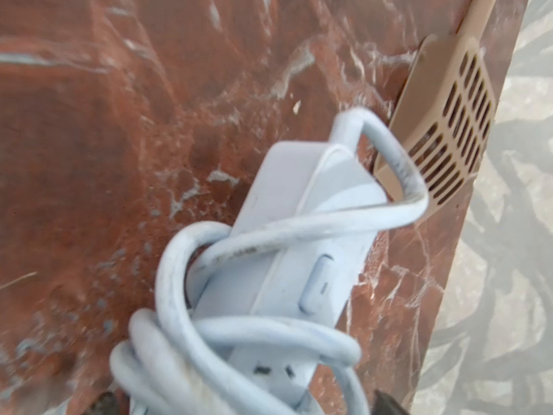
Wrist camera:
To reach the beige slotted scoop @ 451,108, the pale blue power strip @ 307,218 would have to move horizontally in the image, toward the right.
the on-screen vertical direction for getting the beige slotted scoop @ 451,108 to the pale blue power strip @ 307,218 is down
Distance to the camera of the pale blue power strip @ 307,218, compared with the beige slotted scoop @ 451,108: closer.
